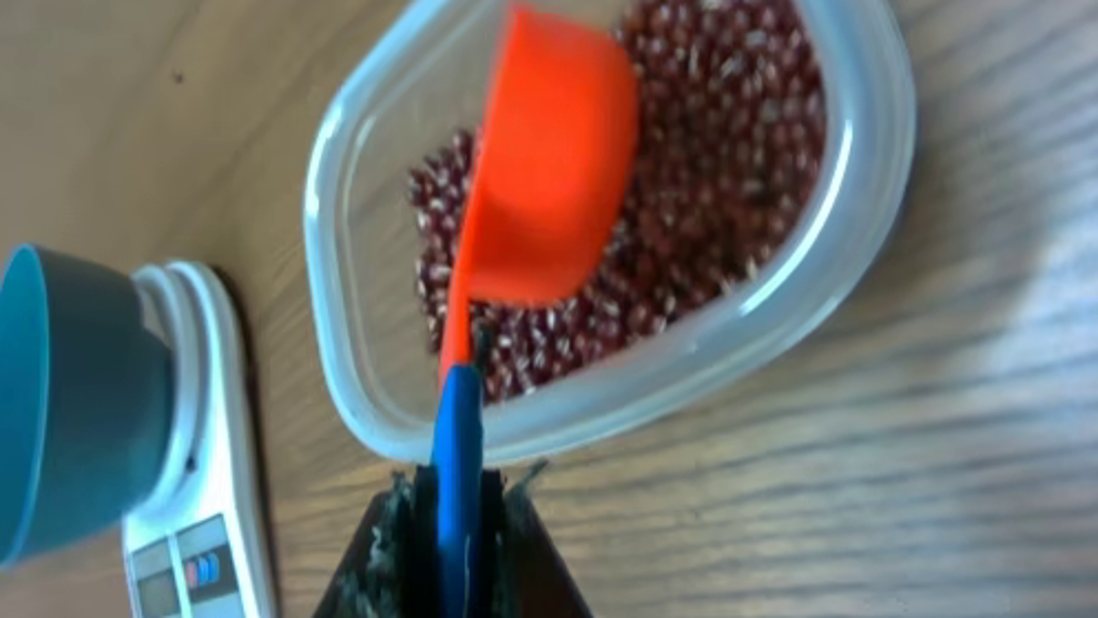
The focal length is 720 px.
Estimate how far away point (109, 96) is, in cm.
62.8
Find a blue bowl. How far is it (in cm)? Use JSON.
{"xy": [76, 371], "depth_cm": 33.0}
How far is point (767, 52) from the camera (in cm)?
16.6
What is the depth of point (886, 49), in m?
0.112
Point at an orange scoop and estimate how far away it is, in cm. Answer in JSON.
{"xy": [558, 136], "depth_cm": 14.3}
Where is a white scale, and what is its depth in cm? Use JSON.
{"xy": [195, 528], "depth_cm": 38.4}
